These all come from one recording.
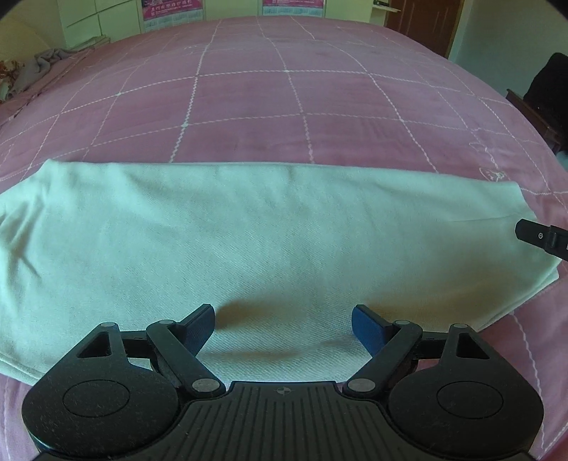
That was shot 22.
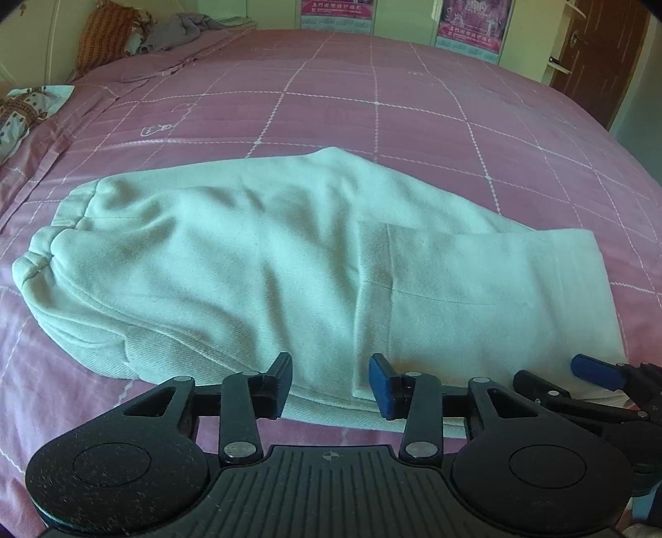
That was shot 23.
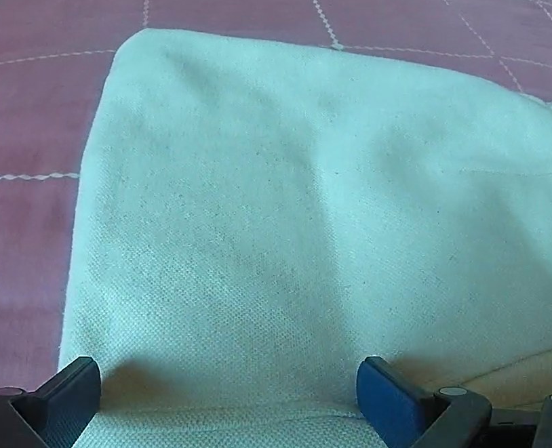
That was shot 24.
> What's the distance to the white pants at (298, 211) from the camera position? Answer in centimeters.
20.9 centimeters
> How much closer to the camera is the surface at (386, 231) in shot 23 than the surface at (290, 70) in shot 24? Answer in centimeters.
5.1 centimeters
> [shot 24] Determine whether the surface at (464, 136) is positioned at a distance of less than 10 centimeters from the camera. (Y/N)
N
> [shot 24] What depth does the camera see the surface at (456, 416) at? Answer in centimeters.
9.1 centimeters
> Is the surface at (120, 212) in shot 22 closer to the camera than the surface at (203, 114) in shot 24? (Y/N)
Y
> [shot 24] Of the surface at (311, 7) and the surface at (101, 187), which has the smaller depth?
the surface at (101, 187)
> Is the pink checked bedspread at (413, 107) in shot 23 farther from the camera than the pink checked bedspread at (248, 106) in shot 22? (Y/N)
Y
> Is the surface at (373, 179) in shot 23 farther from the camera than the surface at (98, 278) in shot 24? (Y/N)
Y
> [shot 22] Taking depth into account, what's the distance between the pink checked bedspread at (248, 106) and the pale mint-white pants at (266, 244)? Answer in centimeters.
22.7 centimeters
